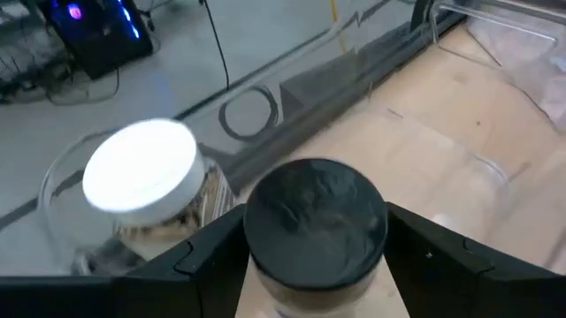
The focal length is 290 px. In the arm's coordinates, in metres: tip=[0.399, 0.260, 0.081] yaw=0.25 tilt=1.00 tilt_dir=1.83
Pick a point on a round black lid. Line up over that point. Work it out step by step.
Round black lid: pixel (315, 223)
Where the gripper would land: (311, 211)
Error right in the image ≈ -0.001 m
Error up in the image ≈ -0.016 m
Image right, in the arm's axes = (cos(yaw), sin(yaw)) = (cos(0.25), sin(0.25)) = (0.969, 0.247)
Image up, in the arm's axes = (-sin(yaw), cos(yaw)) = (-0.247, 0.969)
Move = error right × image right + error up × image up = -0.001 × (0.969, 0.247) + (-0.016) × (-0.247, 0.969) = (0.003, -0.016) m
New position = tip + move = (0.399, 0.260) + (0.003, -0.016) = (0.402, 0.244) m
Distance to move = √(0.003² + (-0.016)²) = 0.016 m
Lined up before moving (within 0.02 m)? 0.016 < 0.02, so yes
